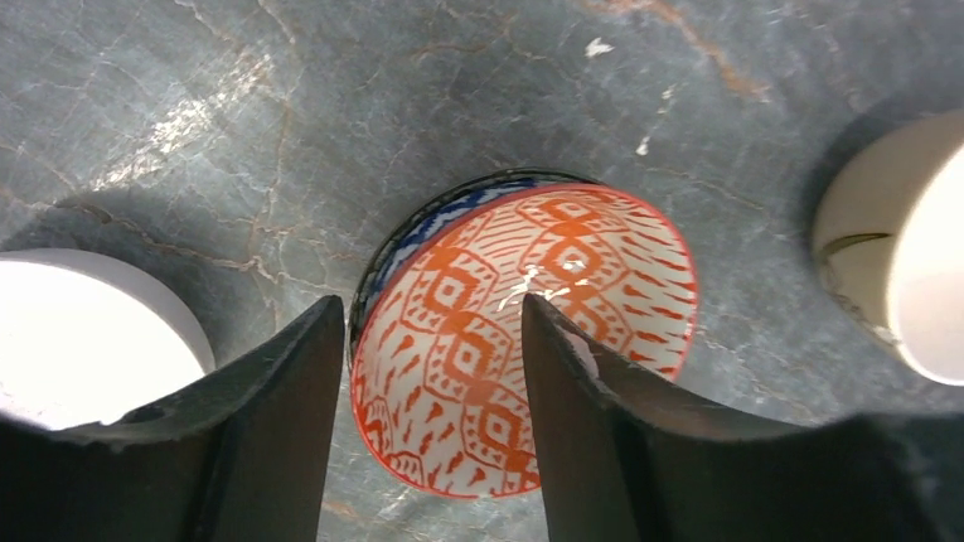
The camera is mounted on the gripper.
(1) How far do the arm's fingertips sit from the orange-and-white patterned bowl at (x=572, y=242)? Tell me briefly.
Solution: Around 7.7 cm, I'd say.
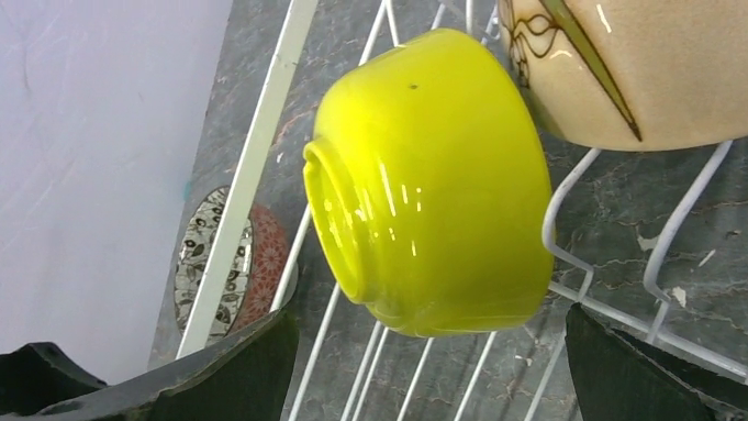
(2) How far do the arm's fingertips sit from the speckled bowl at (x=260, y=257)? Tell me briefly.
Solution: Around 18.8 cm, I'd say.
